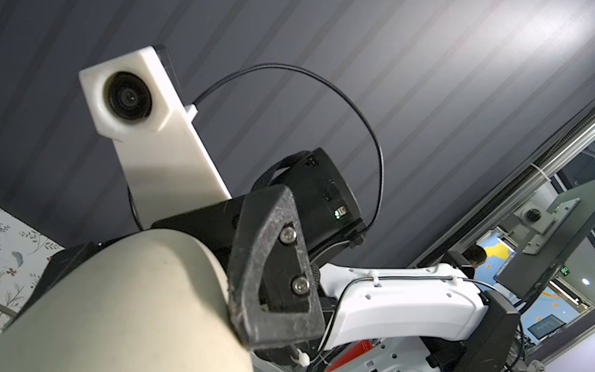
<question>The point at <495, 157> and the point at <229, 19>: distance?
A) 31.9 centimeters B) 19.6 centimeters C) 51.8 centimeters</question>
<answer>C) 51.8 centimeters</answer>
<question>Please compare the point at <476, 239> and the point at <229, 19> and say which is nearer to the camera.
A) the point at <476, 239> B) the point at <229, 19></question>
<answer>B) the point at <229, 19></answer>
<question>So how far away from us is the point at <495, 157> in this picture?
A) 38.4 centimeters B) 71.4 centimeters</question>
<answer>B) 71.4 centimeters</answer>
